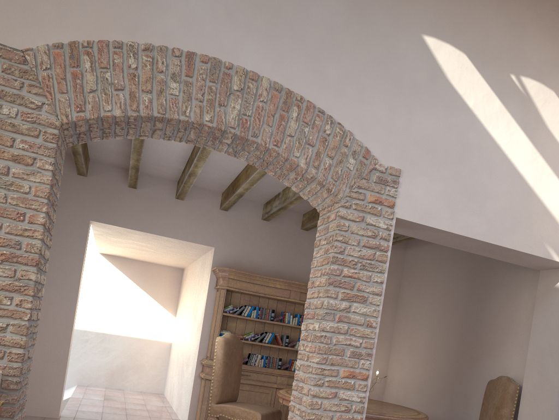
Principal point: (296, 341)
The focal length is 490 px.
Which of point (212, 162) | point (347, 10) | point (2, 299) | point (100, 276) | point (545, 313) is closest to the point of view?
point (2, 299)

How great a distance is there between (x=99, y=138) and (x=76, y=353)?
5.79 meters

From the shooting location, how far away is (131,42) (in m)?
2.90

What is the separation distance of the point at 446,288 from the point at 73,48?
4.53 meters

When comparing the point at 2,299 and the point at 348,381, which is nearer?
the point at 2,299

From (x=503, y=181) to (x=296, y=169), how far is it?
5.61 feet

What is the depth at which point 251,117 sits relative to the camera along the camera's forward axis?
10.4 feet

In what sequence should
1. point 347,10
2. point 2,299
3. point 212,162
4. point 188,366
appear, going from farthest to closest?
point 188,366 > point 212,162 > point 347,10 > point 2,299

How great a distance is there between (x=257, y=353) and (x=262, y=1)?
385cm

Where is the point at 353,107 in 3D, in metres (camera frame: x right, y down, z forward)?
(0.40, -1.62, 3.42)

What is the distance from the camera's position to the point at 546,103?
3999 millimetres

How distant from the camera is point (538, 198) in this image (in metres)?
4.02

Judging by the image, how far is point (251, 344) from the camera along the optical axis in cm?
621

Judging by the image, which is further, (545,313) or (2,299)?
(545,313)

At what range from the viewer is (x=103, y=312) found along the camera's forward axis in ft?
27.4

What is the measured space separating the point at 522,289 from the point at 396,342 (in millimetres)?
2218

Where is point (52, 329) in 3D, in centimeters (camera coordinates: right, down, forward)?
(-270, -14, 546)

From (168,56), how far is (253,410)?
115 inches

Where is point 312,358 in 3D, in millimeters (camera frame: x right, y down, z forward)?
(114, 112, 3473)

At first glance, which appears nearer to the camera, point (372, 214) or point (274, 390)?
point (372, 214)

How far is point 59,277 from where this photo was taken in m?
5.46

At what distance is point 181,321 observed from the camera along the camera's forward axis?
26.1 feet

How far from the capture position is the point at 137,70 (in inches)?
115
